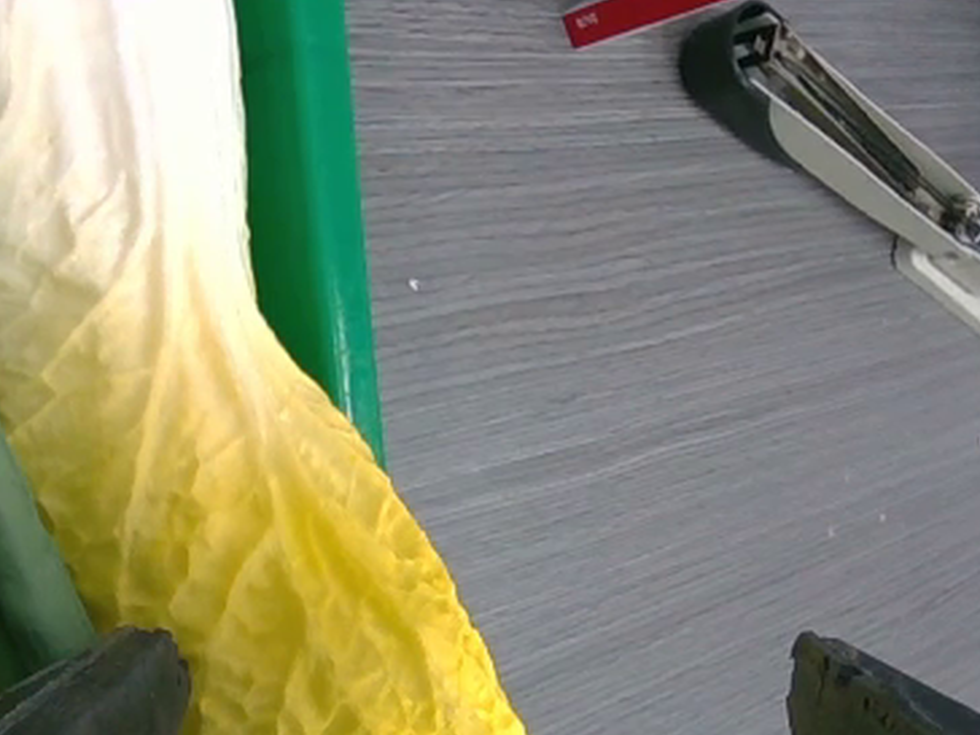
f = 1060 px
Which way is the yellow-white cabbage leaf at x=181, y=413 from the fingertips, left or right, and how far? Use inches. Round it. That's 2 inches to the left.
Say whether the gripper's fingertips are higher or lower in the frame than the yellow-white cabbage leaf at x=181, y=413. In the frame, the gripper's fingertips appear lower than the yellow-white cabbage leaf at x=181, y=413.
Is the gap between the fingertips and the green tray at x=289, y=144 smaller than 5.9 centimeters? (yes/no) No
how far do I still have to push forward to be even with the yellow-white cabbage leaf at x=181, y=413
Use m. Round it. That'd be 0.03 meters.
